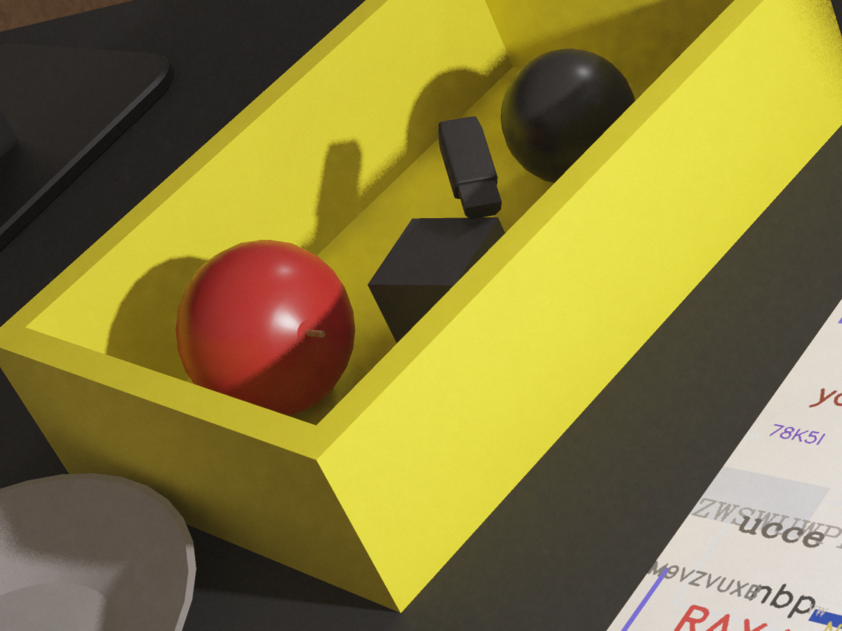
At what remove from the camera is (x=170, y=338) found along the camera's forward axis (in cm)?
89.5

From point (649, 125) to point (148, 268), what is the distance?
220mm

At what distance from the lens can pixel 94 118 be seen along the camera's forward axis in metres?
1.11

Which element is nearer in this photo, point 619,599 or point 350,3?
point 619,599

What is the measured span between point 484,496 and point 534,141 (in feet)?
0.58

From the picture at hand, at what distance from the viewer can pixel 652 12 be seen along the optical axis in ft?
2.99

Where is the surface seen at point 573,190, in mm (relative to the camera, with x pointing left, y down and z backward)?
(-55, -45, -773)

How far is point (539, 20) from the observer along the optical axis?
0.97m

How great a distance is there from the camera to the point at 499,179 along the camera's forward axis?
0.94 m

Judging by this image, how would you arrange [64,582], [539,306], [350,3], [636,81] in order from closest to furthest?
[539,306] < [64,582] < [636,81] < [350,3]

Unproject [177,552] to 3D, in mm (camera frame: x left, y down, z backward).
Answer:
(89, 86, -785)

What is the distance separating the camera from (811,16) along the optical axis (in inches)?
33.38

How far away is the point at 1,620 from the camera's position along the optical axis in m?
0.82

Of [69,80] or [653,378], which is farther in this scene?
[69,80]

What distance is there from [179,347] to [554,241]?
0.533 ft

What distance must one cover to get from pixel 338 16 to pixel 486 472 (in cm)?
41.9

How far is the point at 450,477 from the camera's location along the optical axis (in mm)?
753

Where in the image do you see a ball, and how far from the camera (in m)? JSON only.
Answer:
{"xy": [561, 109], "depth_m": 0.870}
